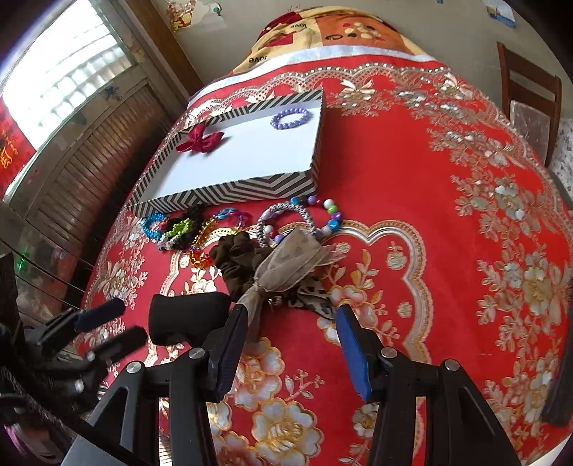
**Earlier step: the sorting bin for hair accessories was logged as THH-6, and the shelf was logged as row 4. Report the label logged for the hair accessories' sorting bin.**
The sorting bin was logged as THH-6.

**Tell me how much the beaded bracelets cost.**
The photo can't show what the bracelets cost, so I can't tell.

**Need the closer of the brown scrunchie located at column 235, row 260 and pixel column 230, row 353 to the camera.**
Pixel column 230, row 353 is closer.

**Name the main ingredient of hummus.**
Chickpeas

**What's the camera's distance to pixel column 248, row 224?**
It's about 23.8 cm away.

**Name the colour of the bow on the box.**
The bow is dark red.

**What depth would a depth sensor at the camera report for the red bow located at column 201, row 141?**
The camera is 35.6 cm from the red bow located at column 201, row 141.

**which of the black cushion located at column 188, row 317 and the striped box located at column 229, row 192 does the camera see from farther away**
My answer is the striped box.

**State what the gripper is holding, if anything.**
Nothing; its jaws are open

